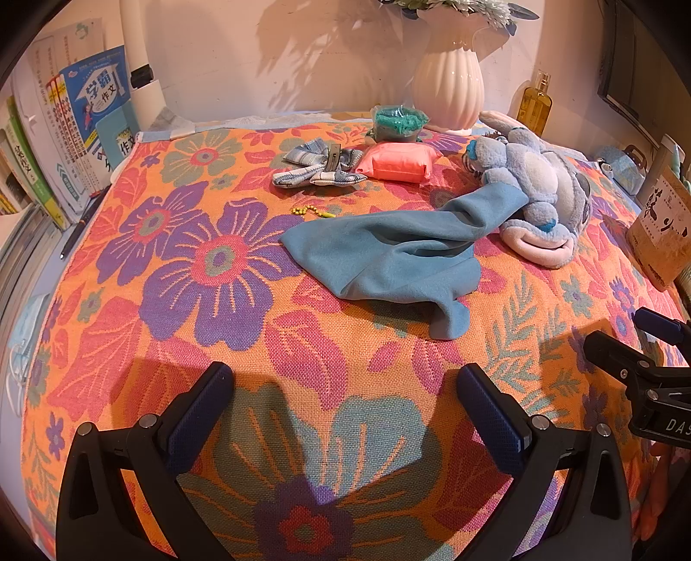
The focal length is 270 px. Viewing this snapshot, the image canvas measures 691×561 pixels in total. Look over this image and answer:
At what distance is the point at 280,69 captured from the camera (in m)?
0.273

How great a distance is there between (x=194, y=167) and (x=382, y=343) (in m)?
0.247

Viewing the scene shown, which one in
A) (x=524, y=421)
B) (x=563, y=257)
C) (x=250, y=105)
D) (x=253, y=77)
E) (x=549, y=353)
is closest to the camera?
(x=524, y=421)

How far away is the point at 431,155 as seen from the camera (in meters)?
0.179

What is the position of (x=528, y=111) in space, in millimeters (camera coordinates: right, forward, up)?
(331, 300, 317)

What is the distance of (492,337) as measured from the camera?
0.117 meters

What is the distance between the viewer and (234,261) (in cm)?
14.5

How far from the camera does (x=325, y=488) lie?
0.081m

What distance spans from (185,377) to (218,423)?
1.12 inches

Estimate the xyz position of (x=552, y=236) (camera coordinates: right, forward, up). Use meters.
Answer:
(0.139, 0.132, 0.036)

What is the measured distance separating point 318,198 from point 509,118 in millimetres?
188

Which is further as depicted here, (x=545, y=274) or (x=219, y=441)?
(x=545, y=274)

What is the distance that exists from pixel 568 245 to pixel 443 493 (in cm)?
17.7

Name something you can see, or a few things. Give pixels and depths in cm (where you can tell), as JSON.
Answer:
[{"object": "blue cloth", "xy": [389, 259], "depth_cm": 11.9}, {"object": "yellow bead chain", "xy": [311, 212]}, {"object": "floral cloth", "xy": [216, 345], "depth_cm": 11.5}, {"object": "patterned bow", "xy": [315, 166], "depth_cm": 18.4}, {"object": "blue plush toy", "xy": [544, 194], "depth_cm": 13.3}, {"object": "pink soft packet", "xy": [400, 162], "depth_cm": 17.6}]

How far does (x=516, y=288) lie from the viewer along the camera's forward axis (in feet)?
0.439

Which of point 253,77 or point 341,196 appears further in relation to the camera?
point 253,77

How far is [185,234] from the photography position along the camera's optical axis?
0.527 ft

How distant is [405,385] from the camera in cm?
10.6
